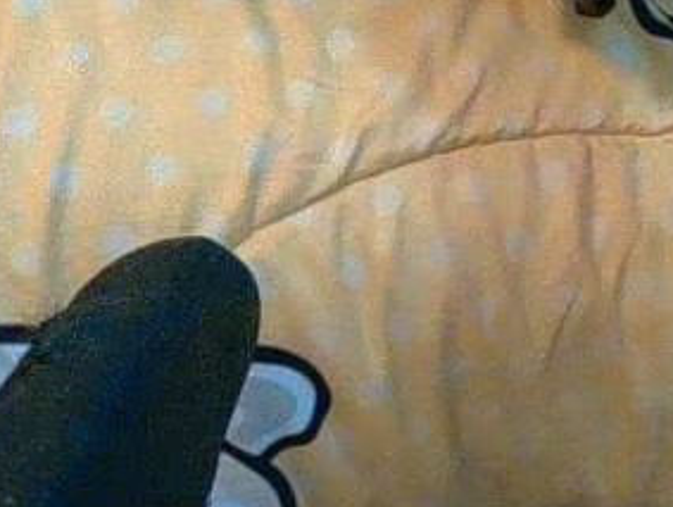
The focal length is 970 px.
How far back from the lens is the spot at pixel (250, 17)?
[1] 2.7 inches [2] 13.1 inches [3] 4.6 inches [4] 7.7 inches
2
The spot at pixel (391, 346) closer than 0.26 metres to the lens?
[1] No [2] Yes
1
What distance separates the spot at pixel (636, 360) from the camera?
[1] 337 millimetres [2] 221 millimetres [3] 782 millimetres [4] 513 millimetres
1
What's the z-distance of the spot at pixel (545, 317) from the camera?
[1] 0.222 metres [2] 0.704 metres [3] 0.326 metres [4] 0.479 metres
3
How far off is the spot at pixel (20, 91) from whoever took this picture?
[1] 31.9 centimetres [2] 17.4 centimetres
1
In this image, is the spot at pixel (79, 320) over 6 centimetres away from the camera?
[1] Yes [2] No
1
